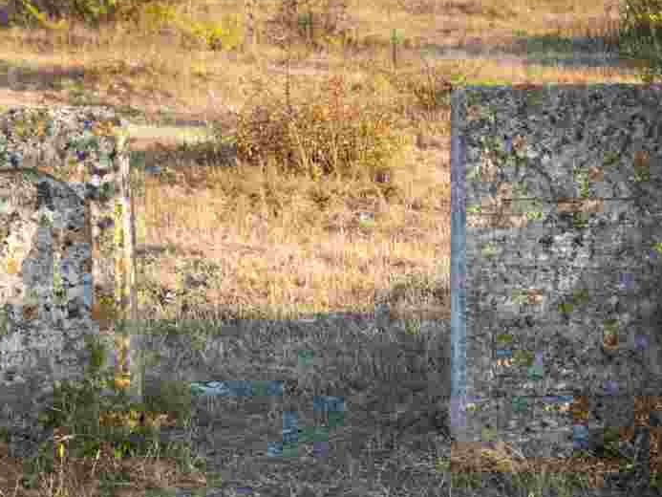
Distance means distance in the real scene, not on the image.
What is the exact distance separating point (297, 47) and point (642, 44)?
11.3 meters

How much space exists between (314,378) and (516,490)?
1.55 m

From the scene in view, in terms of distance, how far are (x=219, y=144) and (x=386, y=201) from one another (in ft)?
6.72

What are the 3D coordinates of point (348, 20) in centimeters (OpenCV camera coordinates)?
(32, -423, 1858)

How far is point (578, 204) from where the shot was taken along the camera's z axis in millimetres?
4389

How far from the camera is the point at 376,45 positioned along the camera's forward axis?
17207mm

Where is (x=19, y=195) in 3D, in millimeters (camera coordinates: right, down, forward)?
(-1413, -241, 4505)

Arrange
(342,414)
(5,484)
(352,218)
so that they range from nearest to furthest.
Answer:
(5,484) → (342,414) → (352,218)

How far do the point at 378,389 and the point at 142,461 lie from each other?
4.79 ft

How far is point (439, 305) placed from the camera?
6.67m

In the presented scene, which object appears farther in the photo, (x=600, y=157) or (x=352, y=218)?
(x=352, y=218)

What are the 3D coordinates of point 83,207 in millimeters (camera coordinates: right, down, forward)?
(-1122, -184, 4506)

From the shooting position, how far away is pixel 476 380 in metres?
4.50

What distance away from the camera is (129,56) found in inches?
578

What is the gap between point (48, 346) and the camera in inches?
181

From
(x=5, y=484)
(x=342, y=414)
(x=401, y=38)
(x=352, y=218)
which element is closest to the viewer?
(x=5, y=484)

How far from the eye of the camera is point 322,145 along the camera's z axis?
393 inches

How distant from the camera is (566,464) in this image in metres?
4.44

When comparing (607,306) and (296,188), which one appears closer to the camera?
(607,306)

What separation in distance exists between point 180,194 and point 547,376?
5.62 meters

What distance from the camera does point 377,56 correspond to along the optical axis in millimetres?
15952

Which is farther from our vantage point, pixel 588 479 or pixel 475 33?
pixel 475 33

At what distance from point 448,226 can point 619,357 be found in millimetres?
4357
